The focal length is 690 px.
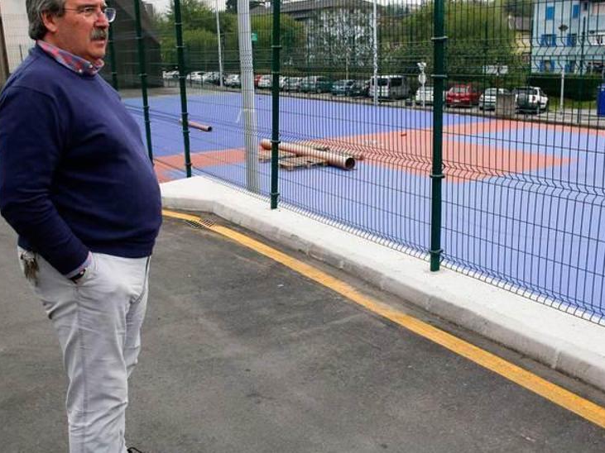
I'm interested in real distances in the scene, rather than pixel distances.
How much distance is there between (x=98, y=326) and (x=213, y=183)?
6746mm

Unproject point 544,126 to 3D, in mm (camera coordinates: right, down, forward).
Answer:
(1953, -812, 5540)

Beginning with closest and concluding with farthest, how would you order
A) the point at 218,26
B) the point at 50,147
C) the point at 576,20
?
the point at 50,147
the point at 576,20
the point at 218,26

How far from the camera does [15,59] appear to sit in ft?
53.0

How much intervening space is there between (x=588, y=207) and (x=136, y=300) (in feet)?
24.9

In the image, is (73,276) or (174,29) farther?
(174,29)

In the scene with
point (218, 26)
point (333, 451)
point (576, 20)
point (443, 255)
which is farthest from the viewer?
point (218, 26)

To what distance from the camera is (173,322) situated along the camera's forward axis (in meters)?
4.91

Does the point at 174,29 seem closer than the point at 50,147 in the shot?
No

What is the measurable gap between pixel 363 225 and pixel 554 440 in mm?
4306

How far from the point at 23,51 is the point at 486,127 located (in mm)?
12070

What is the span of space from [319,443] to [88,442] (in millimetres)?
1181

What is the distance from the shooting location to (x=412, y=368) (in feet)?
13.5

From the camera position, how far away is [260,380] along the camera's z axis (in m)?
4.02

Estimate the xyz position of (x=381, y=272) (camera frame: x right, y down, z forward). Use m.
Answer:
(0.63, 0.37, 5.51)

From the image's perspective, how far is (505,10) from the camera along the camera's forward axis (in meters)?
4.59

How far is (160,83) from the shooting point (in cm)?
971

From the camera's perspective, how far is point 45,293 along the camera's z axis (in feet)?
8.30

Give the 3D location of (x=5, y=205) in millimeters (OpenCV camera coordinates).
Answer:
(-954, -68, 2259)

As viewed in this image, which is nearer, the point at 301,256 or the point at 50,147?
the point at 50,147

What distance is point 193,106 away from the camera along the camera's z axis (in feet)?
30.9

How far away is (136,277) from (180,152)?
11510 mm

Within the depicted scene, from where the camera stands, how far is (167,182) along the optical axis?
9.62 meters
